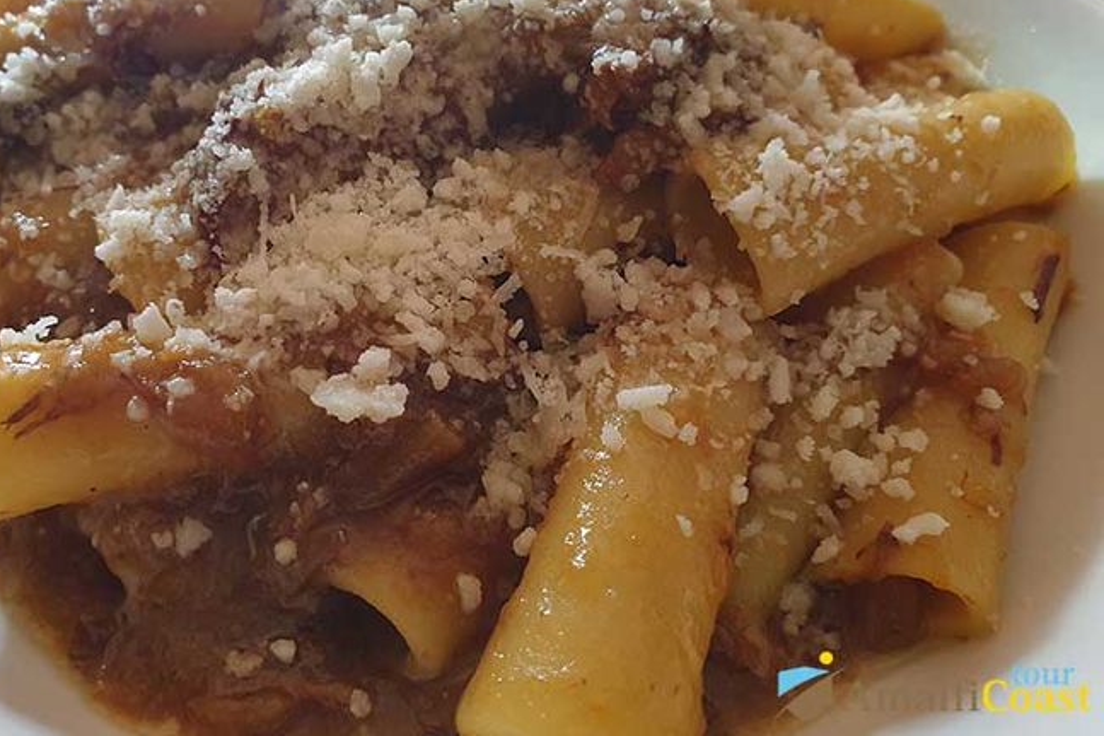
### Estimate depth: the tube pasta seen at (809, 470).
192 mm

